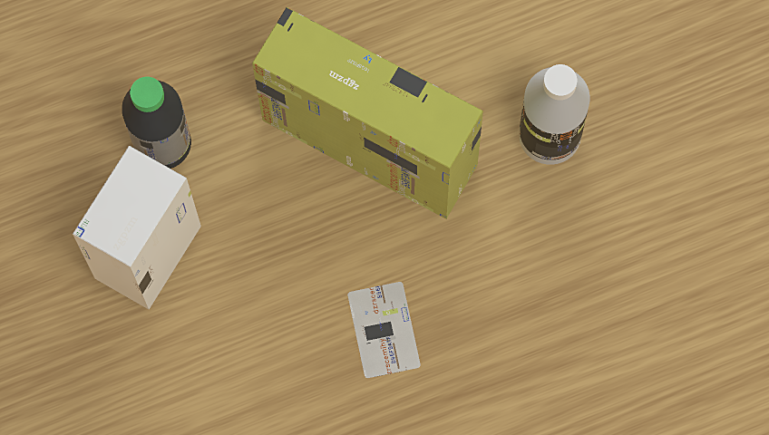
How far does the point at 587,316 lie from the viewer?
2.29m

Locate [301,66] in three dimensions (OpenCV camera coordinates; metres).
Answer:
(-0.075, -0.137, 2.175)

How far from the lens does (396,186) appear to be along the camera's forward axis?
90.46 inches

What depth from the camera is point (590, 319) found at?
2.28 metres

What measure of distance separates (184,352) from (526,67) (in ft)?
1.43

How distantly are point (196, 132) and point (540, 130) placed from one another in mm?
344

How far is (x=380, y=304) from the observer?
2.29 meters

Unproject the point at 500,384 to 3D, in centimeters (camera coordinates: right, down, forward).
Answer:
(10.9, 15.8, 226.7)

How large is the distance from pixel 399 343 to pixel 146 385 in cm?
24.3

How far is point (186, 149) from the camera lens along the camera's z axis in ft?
7.60

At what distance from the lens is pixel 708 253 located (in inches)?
90.59

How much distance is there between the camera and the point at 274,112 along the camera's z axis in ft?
7.52

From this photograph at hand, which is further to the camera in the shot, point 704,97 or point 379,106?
point 704,97

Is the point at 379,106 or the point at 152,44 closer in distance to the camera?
the point at 379,106

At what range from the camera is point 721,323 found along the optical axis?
2282 mm

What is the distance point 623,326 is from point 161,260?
0.44 m
